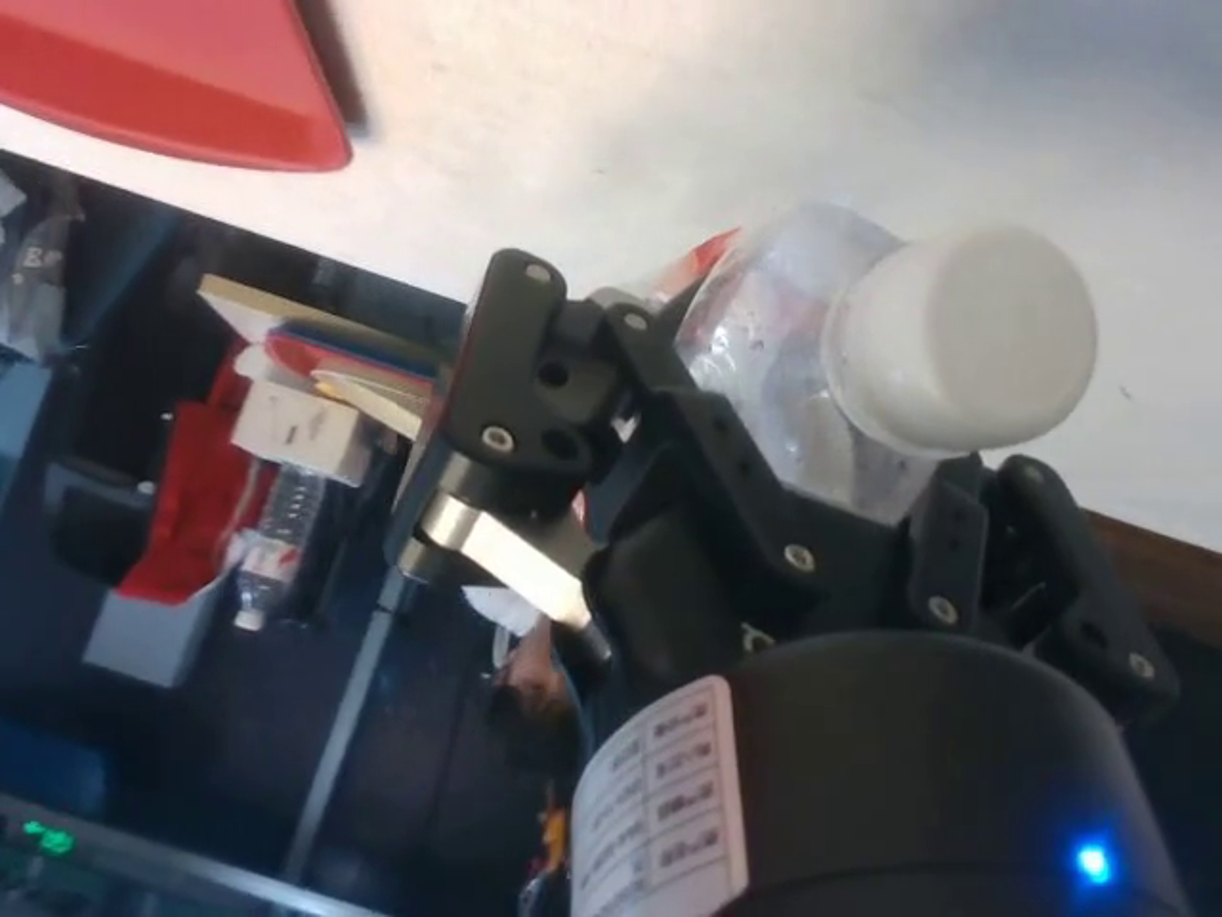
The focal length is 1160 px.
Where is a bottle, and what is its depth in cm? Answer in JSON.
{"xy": [270, 568], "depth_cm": 158.5}
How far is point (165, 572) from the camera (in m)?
2.31
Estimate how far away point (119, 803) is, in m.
4.13
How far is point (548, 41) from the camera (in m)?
0.35
